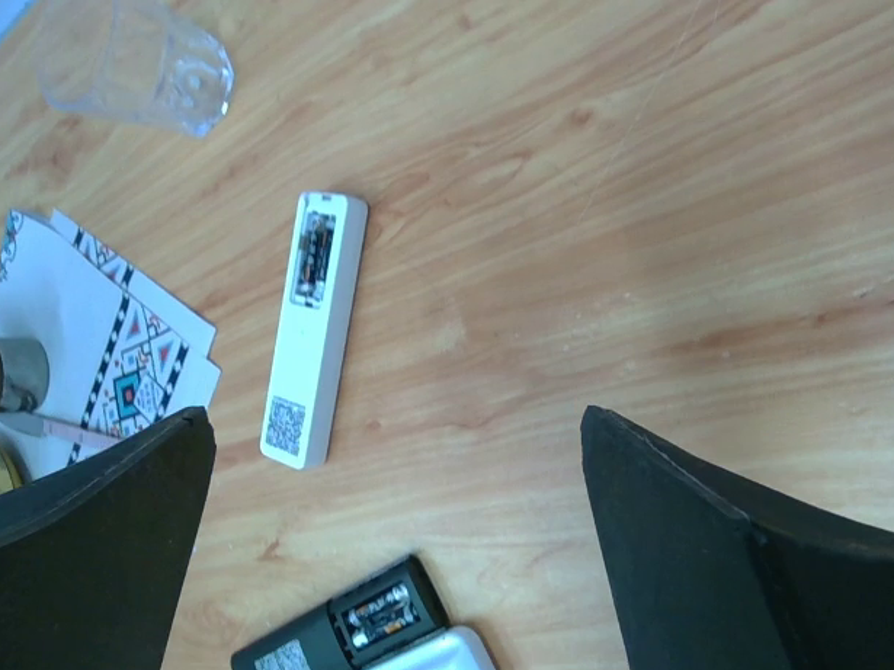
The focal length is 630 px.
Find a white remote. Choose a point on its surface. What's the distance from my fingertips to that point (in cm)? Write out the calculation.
Where the fingertips would meet: at (371, 421), depth ≈ 14.9 cm
White remote: at (332, 214), depth ≈ 32.9 cm
Ahead = object depth - fingertip depth = 32.9 - 14.9 = 18.0 cm
Right of the fingertips ≈ -2.8 cm
Down from the fingertips ≈ -8.7 cm
Straight-line distance = √(ahead² + right² + down²) = √(18.0² + (-2.8)² + (-8.7)²) = 20.2 cm
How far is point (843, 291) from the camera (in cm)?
22.2
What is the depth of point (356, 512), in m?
0.341
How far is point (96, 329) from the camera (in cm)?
48.4
